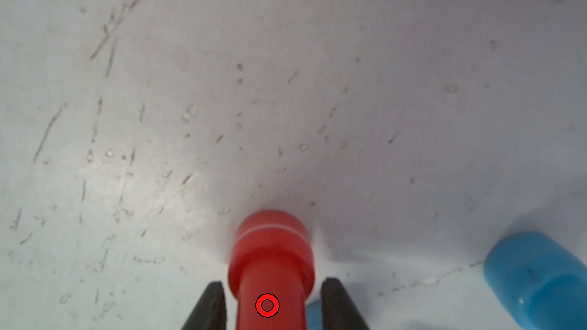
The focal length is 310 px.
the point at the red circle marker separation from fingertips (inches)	1
